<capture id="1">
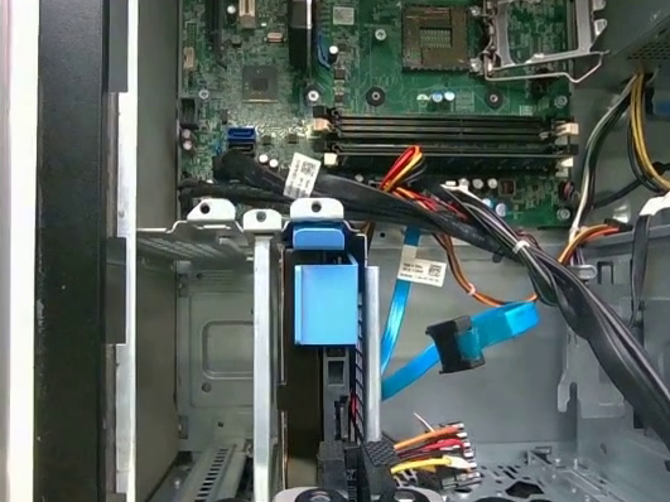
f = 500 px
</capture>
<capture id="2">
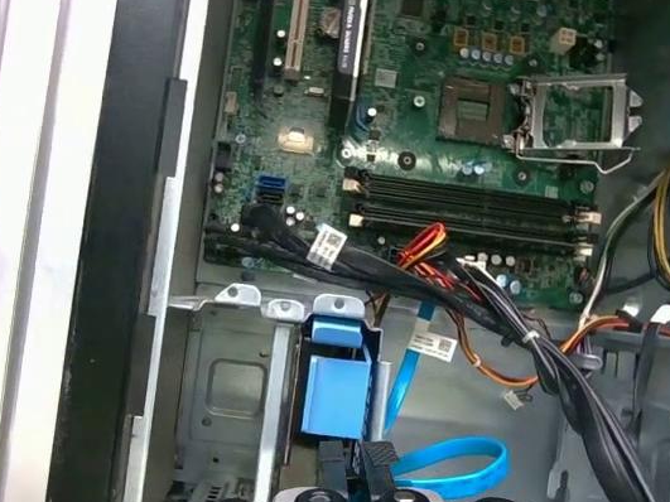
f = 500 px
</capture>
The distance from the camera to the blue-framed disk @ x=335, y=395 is 17 cm.
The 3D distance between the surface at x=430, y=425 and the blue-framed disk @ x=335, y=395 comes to 18 cm.
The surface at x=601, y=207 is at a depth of 34 cm.
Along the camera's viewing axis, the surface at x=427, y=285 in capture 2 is 24 cm out.
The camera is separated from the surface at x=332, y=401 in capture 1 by 16 cm.
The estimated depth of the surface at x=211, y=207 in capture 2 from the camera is 31 cm.
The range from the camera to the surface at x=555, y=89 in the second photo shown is 33 cm.
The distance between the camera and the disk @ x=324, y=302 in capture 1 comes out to 16 cm.
